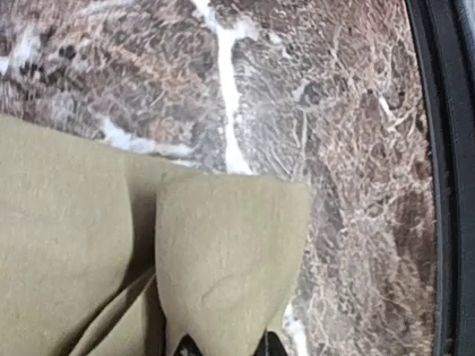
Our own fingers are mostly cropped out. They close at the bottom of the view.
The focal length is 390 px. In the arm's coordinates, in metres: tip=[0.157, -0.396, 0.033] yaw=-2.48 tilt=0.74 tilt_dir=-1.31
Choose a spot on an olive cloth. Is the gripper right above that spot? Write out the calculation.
Olive cloth: pixel (61, 260)
Where the gripper would land: (207, 332)
Offset right in the picture ≈ -0.042 m
Offset up in the picture ≈ 0.024 m
Picture right, in the arm's axes = (cos(yaw), sin(yaw)) = (cos(-2.48), sin(-2.48)) = (-0.789, -0.614)
Picture up, in the arm's axes = (-sin(yaw), cos(yaw)) = (0.614, -0.789)
Move = offset right · picture right + offset up · picture up = -0.042 · (-0.789, -0.614) + 0.024 · (0.614, -0.789) = (0.048, 0.007) m
Target = tip + move = (0.157, -0.396) + (0.048, 0.007) = (0.205, -0.389) m
Distance to move = √(0.048² + 0.007²) = 0.049 m
Lined up (within 0.02 m)? 0.049 ≥ 0.02, so no
